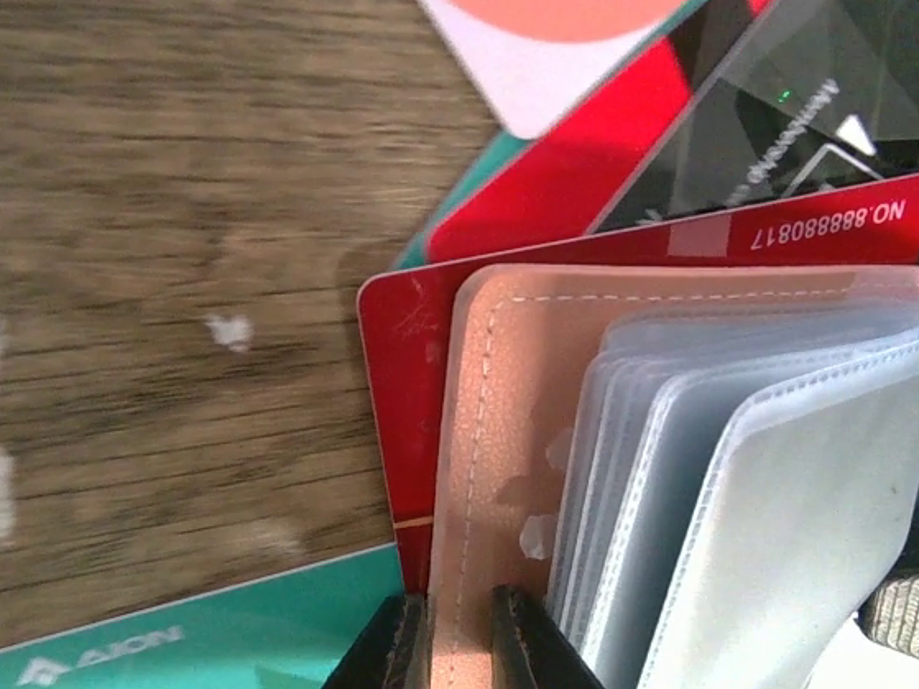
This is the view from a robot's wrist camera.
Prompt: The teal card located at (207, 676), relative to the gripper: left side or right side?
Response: Left

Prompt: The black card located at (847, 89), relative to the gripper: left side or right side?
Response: Right

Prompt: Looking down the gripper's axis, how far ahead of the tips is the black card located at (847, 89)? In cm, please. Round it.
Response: 2 cm

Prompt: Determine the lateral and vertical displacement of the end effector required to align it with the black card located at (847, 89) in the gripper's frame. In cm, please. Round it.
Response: 5 cm to the right, 7 cm up

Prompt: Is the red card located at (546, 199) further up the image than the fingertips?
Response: Yes

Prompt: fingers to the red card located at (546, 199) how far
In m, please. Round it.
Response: 0.06 m

